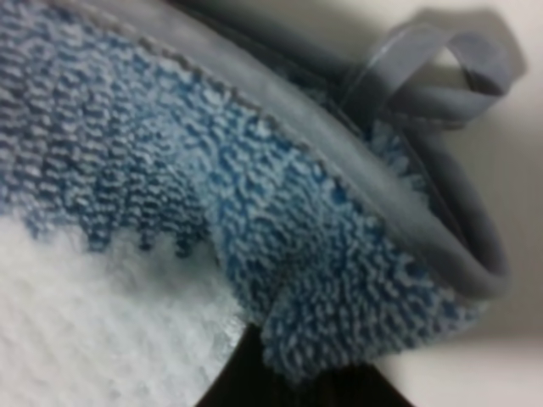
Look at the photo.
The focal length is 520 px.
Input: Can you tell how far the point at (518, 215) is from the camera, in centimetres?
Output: Somewhere near 10.6 cm.
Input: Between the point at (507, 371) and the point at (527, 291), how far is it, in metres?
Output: Looks like 0.023 m.
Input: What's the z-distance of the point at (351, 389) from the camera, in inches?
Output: Somewhere near 3.1 in.
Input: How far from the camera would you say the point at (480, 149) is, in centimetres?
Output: 10.2 cm from the camera.
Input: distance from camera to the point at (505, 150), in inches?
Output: Somewhere near 4.0 in.
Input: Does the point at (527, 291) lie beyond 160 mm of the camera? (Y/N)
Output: N
